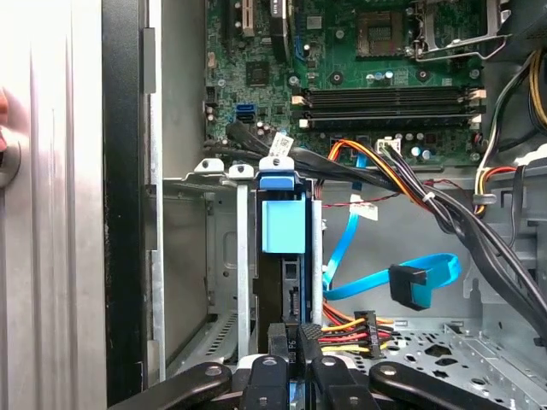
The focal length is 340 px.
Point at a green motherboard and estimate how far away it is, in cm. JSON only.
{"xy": [343, 47], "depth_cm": 30.2}
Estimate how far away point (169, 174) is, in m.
0.232
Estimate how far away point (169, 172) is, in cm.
23.2
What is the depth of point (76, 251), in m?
0.350
